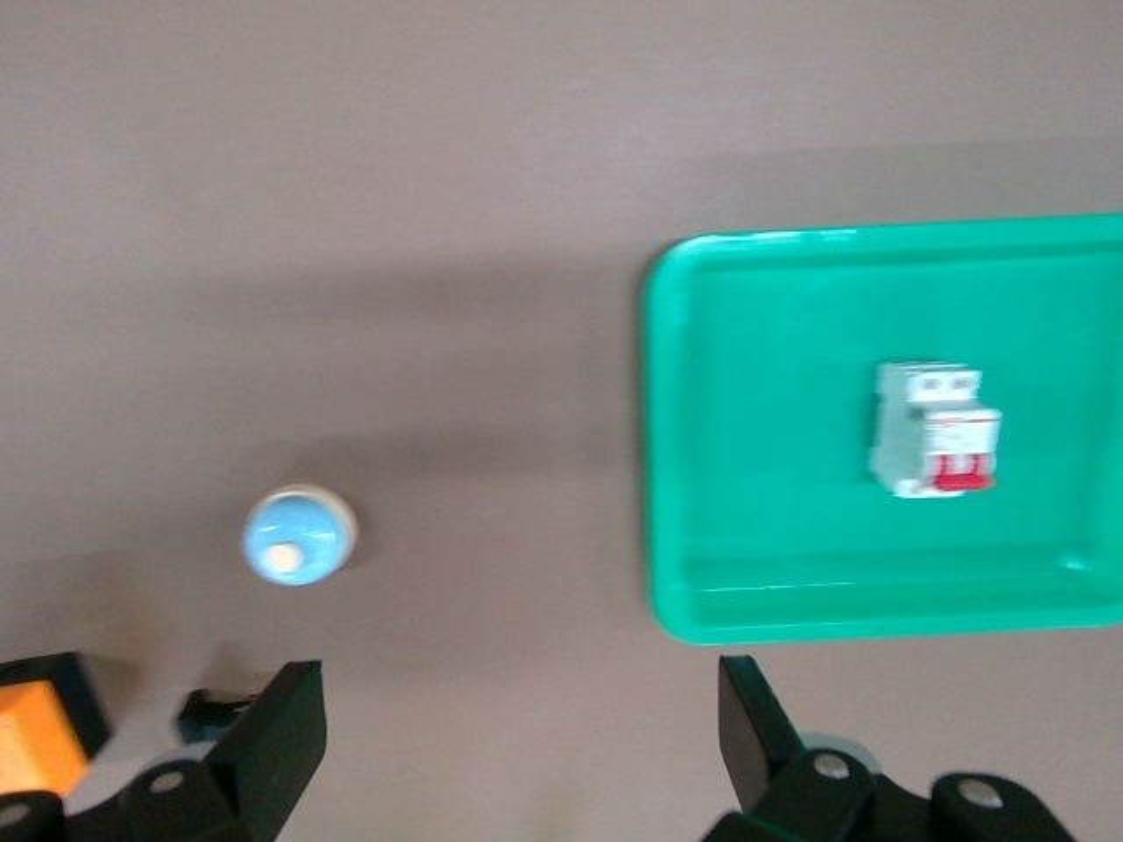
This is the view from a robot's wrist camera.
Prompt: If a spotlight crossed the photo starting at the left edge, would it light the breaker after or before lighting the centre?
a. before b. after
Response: b

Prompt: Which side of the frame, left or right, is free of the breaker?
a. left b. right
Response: a

